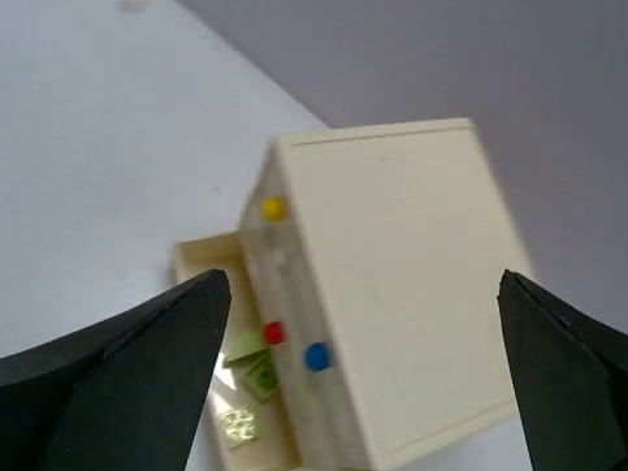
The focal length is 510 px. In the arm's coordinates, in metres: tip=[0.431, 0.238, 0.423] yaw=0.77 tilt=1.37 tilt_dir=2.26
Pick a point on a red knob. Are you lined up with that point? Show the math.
Red knob: pixel (273, 331)
Where the gripper would land, going straight down: (221, 416)
Error right in the image ≈ 0.020 m
Error up in the image ≈ 0.053 m
Image right, in the arm's axes = (cos(yaw), sin(yaw)) = (cos(0.77), sin(0.77)) = (0.718, 0.696)
Image up, in the arm's axes = (-sin(yaw), cos(yaw)) = (-0.696, 0.718)
Move = error right * image right + error up * image up = 0.020 * (0.718, 0.696) + 0.053 * (-0.696, 0.718) = (-0.023, 0.052) m
Goal = tip + move = (0.431, 0.238) + (-0.023, 0.052) = (0.408, 0.290) m
Length of the move = sqrt((-0.023)^2 + 0.052^2) = 0.057 m
Lined up (within 0.02 m)? 0.057 >= 0.02, so no
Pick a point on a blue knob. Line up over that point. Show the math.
Blue knob: pixel (316, 357)
Where the gripper would land, going straight down: (221, 416)
Error right in the image ≈ 0.038 m
Error up in the image ≈ 0.020 m
Image right, in the arm's axes = (cos(yaw), sin(yaw)) = (cos(0.77), sin(0.77)) = (0.718, 0.696)
Image up, in the arm's axes = (-sin(yaw), cos(yaw)) = (-0.696, 0.718)
Move = error right * image right + error up * image up = 0.038 * (0.718, 0.696) + 0.020 * (-0.696, 0.718) = (0.013, 0.041) m
Goal = tip + move = (0.431, 0.238) + (0.013, 0.041) = (0.444, 0.279) m
Length of the move = sqrt(0.013^2 + 0.041^2) = 0.043 m
Lined up to begin with (within 0.02 m)? 0.043 >= 0.02, so no
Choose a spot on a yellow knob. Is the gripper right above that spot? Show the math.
Yellow knob: pixel (273, 207)
Where the gripper would land, going straight down: (221, 416)
Error right in the image ≈ -0.003 m
Error up in the image ≈ 0.124 m
Image right, in the arm's axes = (cos(yaw), sin(yaw)) = (cos(0.77), sin(0.77)) = (0.718, 0.696)
Image up, in the arm's axes = (-sin(yaw), cos(yaw)) = (-0.696, 0.718)
Move = error right * image right + error up * image up = -0.003 * (0.718, 0.696) + 0.124 * (-0.696, 0.718) = (-0.088, 0.087) m
Goal = tip + move = (0.431, 0.238) + (-0.088, 0.087) = (0.343, 0.325) m
Length of the move = sqrt((-0.088)^2 + 0.087^2) = 0.124 m
Lined up (within 0.02 m)? 0.124 >= 0.02, so no
